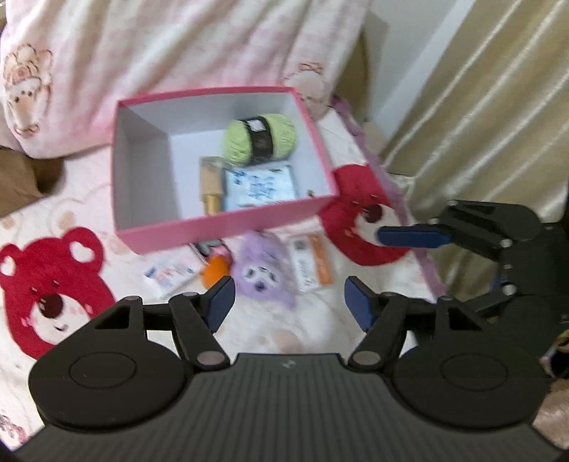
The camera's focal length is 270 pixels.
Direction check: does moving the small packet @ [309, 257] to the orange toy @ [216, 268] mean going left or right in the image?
left
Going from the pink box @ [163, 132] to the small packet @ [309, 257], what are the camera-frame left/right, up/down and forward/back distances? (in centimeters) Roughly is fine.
right 24 cm / down 20 cm / forward 0 cm
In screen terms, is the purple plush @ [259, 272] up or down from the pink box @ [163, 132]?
down
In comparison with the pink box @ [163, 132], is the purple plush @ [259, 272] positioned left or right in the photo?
right
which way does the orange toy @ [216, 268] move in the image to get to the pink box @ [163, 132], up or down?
up
